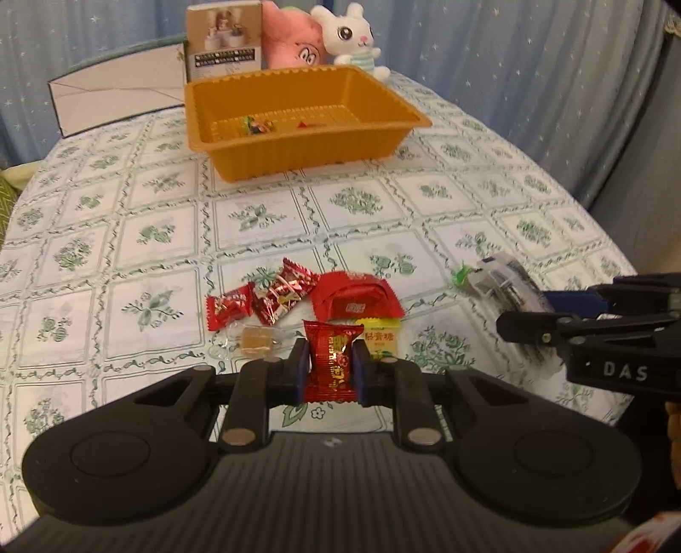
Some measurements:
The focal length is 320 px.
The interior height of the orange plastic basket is 63 mm.
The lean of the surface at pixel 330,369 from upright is 78 deg.
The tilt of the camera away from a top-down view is 39 deg.
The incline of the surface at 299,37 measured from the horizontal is 69 deg.
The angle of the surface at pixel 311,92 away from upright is 11 deg.
